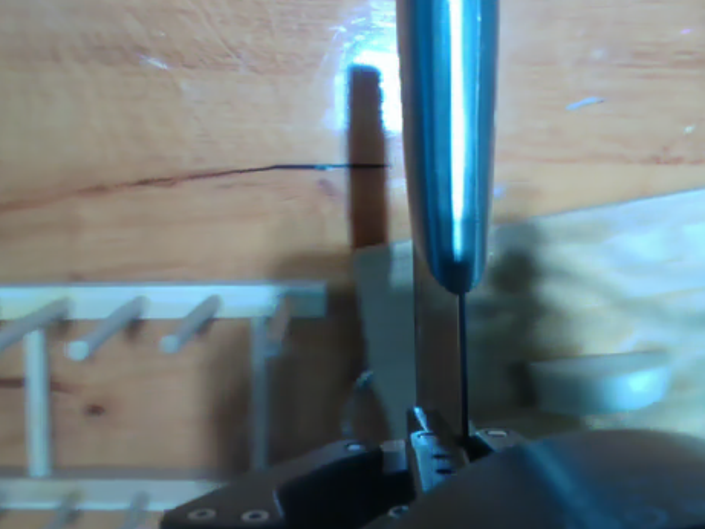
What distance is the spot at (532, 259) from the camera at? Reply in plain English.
0.398 meters, roughly.
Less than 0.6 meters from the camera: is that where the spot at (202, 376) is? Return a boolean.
true
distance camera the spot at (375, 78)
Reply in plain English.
0.395 meters or so.
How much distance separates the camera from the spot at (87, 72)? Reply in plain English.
It's roughly 0.393 meters from the lens.
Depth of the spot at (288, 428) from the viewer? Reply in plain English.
The depth is 0.421 meters.
